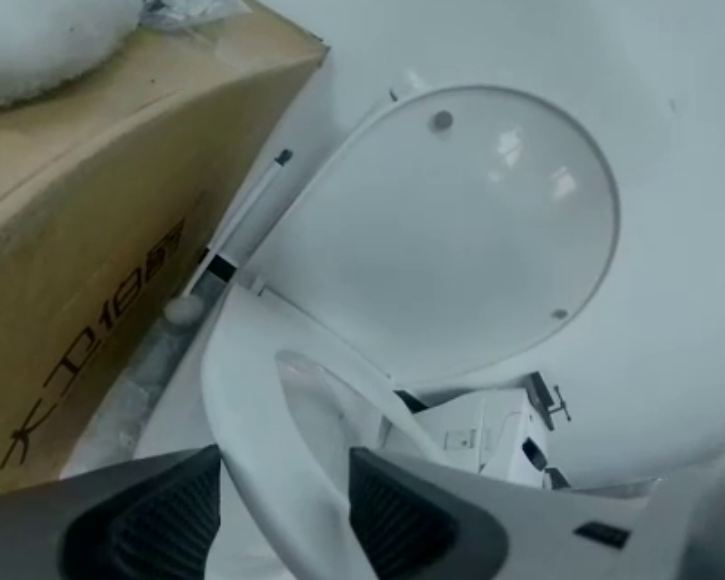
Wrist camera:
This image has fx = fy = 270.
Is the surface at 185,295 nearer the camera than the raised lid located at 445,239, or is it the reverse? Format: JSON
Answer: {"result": "raised lid located at 445,239"}
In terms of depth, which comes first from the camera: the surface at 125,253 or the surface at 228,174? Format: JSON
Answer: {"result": "surface at 125,253"}
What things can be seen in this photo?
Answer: A white toilet, a brown cardboard box with something white and fluffy on top, a thin white stick-like tool, a white device with black parts, and the gripper's two dark-padded fingers.
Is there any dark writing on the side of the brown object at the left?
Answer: Yes, dark characters are written on its side.
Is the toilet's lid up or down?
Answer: Up
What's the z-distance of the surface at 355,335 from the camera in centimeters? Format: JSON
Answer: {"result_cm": 41.6}
